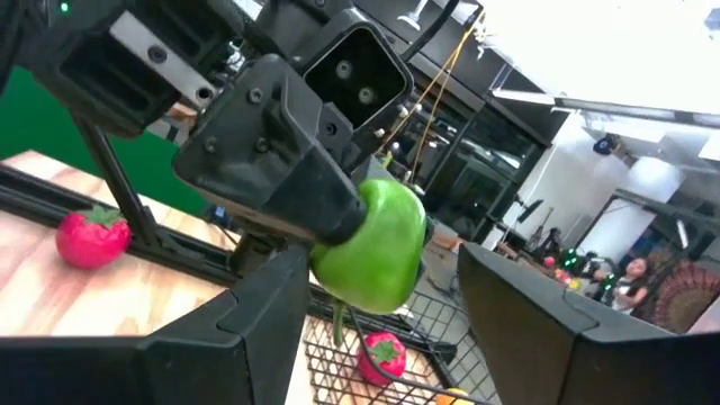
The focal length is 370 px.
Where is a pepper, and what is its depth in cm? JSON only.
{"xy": [371, 253], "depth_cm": 9.5}
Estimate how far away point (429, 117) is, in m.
4.824
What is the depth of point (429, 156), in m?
5.018
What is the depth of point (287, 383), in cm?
8.4
